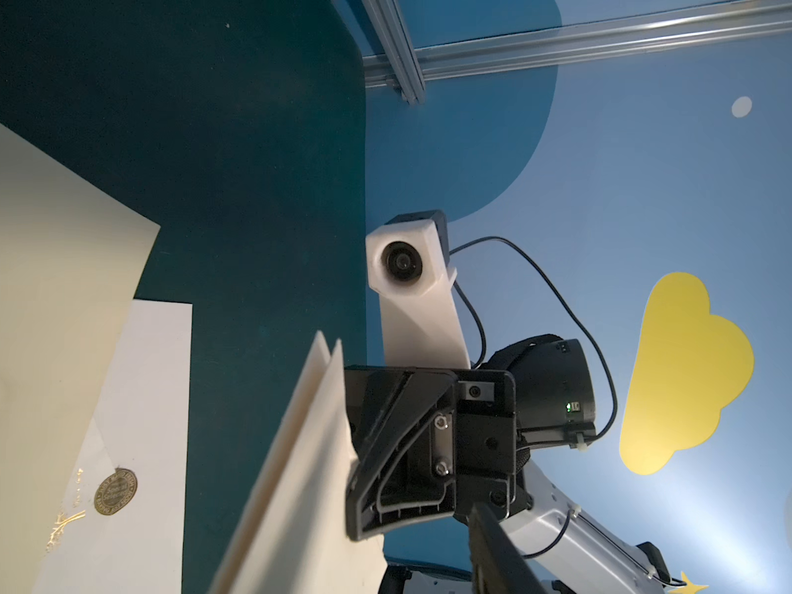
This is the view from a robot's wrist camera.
- How far is the gold seal from the end of the gripper fingers? Roughly is fine.
- 208 mm
- Determine the lateral and vertical displacement of the end effector required to align it with the white envelope near (121,551) in the end effector's frame. Roughly is fine.
- 172 mm left, 129 mm down
- Can you see if the paper near (35,250) is left of the fingertips? Write 1 for yes and 0 for no.
- 1
- Is the gripper going to be short of the paper near (35,250) even after moving 200 mm in the direction it points? Write 1 for yes and 0 for no.
- 0
- How far ahead along the tool axis is the white envelope near (121,551) from the TCP? Roughly is fine.
- 63 mm
